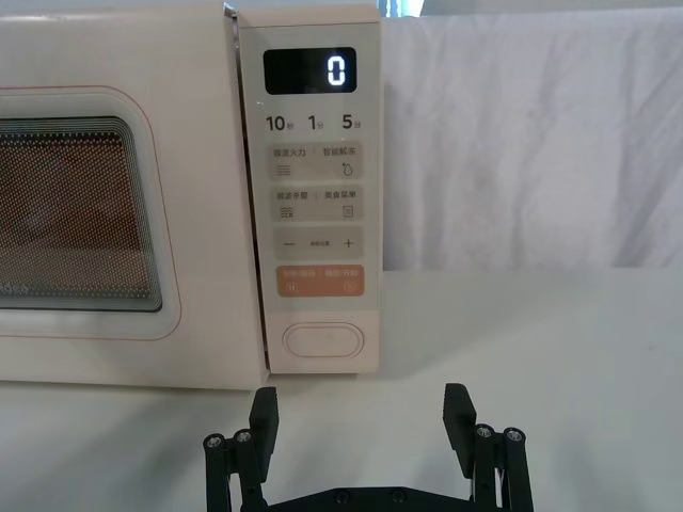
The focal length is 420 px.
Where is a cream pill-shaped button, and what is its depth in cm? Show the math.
Position in the image: (323, 342)
Endpoints: (283, 340), (363, 340)
Span in pixels = 363 - 283 = 80 px
Physical span ≈ 5.6 cm
Depth = focal length * physical span / span in pixels = 420 * 5.6 / 80 = 29.4 cm
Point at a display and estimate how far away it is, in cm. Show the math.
Position in the image: (310, 72)
Endpoints: (264, 72), (356, 69)
Span in pixels = sqrt((356 - 264)^2 + (72 - 69)^2) = 92 px
Physical span ≈ 5.2 cm
Depth = focal length * physical span / span in pixels = 420 * 5.2 / 92 = 23.7 cm
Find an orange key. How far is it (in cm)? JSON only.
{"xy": [321, 280], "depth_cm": 28.0}
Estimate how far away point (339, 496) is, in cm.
12.8
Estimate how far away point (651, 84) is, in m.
0.514
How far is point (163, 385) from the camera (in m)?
0.319
